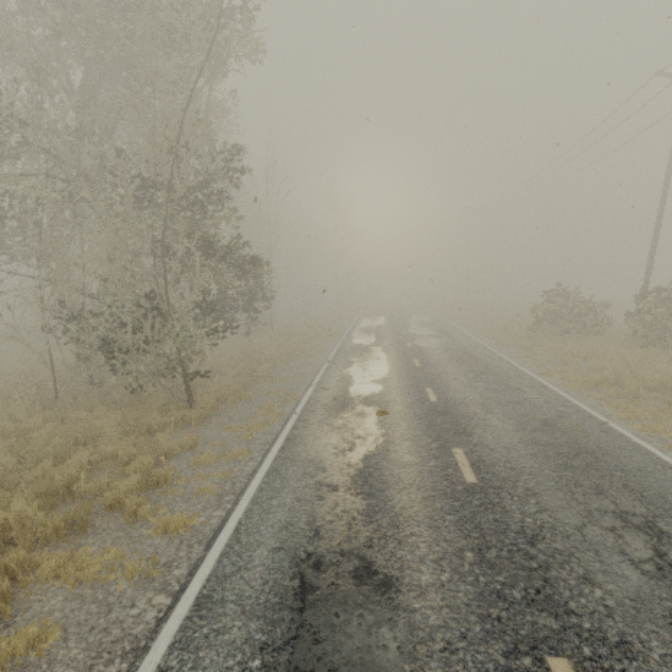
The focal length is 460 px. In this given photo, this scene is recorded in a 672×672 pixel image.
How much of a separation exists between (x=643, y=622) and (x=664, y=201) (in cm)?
2284

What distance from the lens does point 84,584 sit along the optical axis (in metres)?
5.63

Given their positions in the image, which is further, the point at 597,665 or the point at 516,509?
the point at 516,509

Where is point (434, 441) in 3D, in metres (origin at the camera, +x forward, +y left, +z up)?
(9.44, -1.96, -2.14)

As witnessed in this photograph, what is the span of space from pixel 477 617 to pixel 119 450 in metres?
7.92

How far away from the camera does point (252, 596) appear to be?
5055 mm

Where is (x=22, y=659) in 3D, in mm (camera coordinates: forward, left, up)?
(4482, 3147, -3248)

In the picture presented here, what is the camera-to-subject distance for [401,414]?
11.4m

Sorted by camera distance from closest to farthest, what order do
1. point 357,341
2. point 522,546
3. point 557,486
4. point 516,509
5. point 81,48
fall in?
point 522,546
point 516,509
point 557,486
point 81,48
point 357,341

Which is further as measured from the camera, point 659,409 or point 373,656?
point 659,409

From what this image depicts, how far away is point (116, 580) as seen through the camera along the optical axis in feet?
18.7

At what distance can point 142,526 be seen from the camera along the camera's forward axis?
6.97 m

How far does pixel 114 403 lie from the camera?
1461cm

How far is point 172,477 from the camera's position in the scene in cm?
875

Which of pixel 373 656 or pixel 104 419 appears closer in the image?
pixel 373 656

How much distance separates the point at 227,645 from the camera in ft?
14.4

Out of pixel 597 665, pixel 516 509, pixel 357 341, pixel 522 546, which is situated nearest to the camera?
pixel 597 665

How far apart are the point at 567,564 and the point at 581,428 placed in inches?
216

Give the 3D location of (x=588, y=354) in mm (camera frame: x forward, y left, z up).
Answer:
(18404, -9737, -744)

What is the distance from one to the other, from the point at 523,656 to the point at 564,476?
4199 millimetres

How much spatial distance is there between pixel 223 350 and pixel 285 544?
18651mm

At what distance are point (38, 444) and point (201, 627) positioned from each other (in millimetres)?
7069

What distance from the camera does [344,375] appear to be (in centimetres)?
1663
